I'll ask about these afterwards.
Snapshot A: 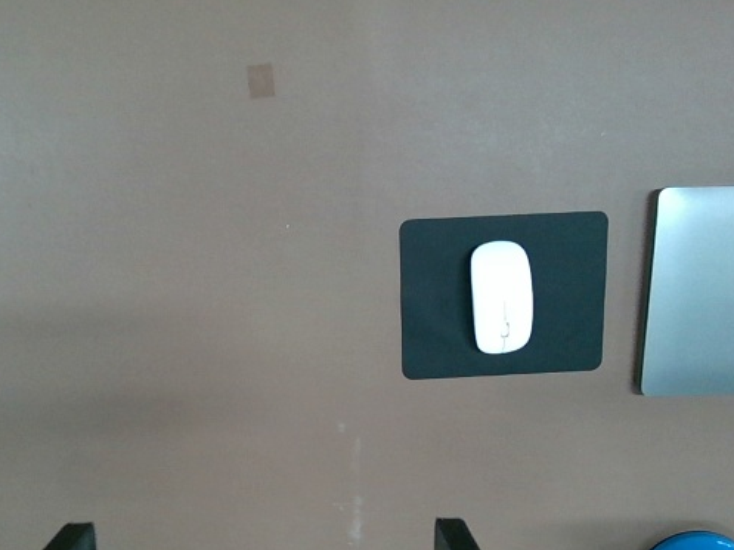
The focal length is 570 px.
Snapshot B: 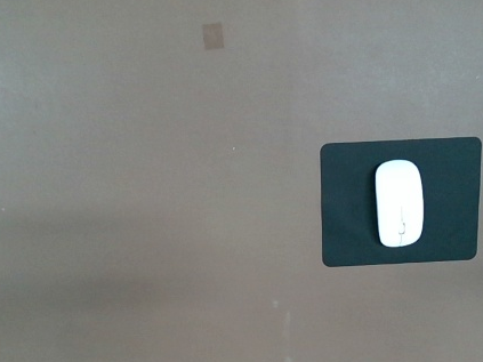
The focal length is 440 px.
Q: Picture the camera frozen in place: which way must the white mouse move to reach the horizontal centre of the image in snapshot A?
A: left
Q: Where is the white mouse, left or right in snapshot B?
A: right
